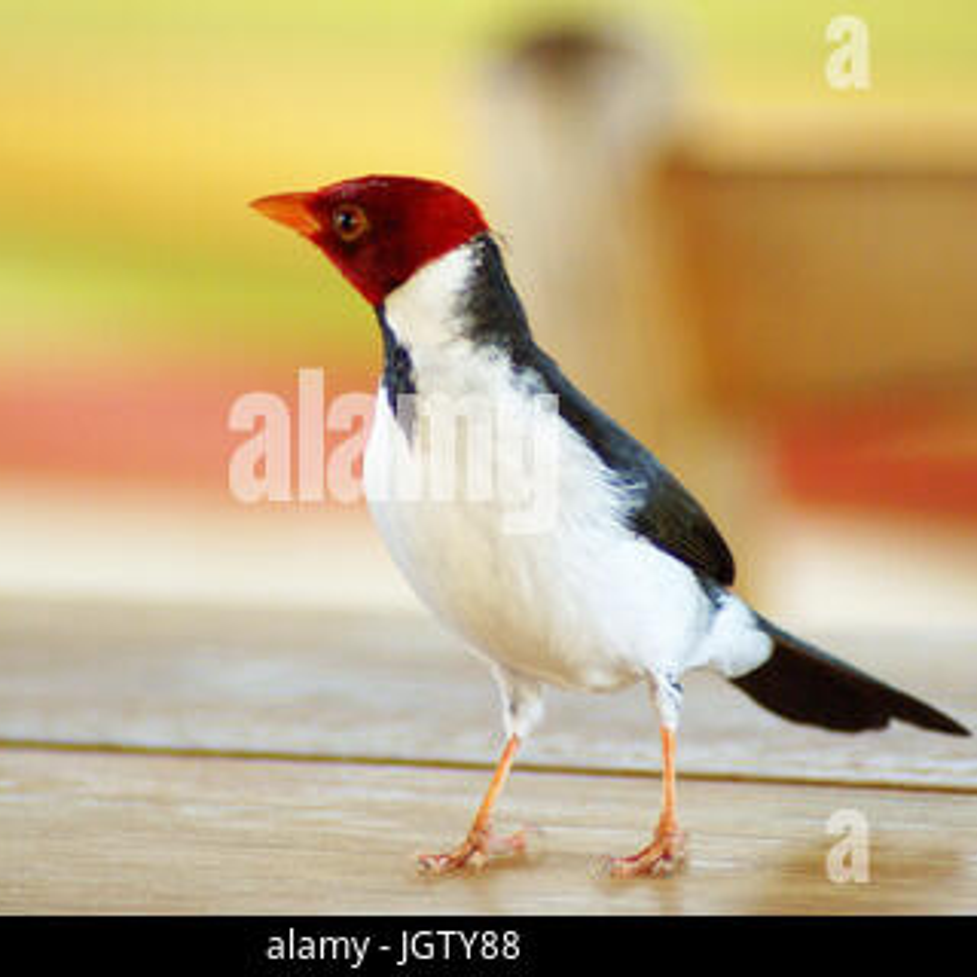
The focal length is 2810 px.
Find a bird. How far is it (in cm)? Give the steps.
Pixel: (581, 535)
Edges: (325, 187), (685, 853)
Apparent size = √((685 - 325)² + (853 - 187)²) = 757 px
Real size ≈ 12.7 cm
Distance = focal length × real size / apparent size = 2810 × 12.7 / 757 = 47.1 cm
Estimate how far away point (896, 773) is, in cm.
56.7
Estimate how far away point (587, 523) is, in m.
0.47
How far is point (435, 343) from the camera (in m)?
0.47
